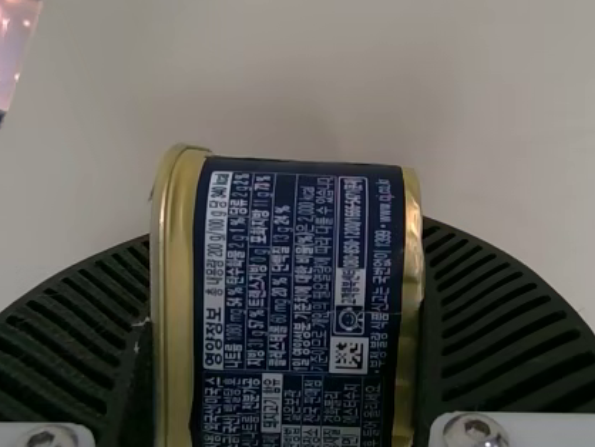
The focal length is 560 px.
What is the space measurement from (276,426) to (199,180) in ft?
0.157

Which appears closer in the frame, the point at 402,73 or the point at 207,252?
the point at 207,252

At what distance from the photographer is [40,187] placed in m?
0.220

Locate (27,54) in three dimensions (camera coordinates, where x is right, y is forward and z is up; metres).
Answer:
(-0.105, 0.223, 0.066)

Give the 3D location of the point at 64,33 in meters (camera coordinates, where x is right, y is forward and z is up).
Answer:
(-0.089, 0.220, 0.073)

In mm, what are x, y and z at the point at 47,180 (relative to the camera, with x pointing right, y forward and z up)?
(-96, 220, 17)

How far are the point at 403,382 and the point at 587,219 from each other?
0.115 meters

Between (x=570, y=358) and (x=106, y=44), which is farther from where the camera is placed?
(x=106, y=44)

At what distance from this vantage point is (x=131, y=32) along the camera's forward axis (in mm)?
214

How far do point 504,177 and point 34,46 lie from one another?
0.184 metres

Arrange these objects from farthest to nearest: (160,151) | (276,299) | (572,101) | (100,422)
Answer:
1. (160,151)
2. (572,101)
3. (276,299)
4. (100,422)

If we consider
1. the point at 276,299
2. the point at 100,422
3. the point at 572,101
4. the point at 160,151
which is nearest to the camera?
the point at 100,422

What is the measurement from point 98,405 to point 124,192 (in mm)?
139

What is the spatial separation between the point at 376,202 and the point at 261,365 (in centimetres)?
3.7

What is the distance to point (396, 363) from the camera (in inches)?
4.00

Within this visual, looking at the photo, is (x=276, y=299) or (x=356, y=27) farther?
(x=356, y=27)

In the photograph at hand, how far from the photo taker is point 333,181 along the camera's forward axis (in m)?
0.105

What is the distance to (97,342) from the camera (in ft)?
0.313

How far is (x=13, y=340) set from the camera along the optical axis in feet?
0.302

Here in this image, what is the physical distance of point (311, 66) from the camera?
0.197m

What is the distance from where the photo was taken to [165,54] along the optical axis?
210 millimetres

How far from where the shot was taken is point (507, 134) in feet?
0.608

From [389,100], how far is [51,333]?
134 mm
